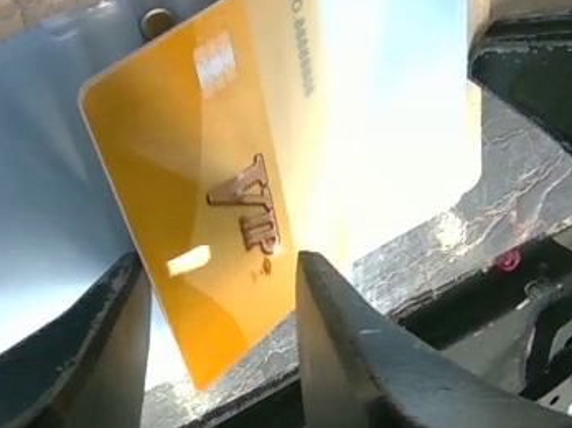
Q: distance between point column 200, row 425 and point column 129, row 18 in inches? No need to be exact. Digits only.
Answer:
6
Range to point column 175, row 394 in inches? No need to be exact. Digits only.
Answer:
8
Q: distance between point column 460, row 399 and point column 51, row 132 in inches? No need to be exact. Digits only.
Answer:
3
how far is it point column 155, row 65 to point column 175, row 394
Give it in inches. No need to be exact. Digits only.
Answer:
4
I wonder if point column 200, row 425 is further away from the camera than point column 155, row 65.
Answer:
yep
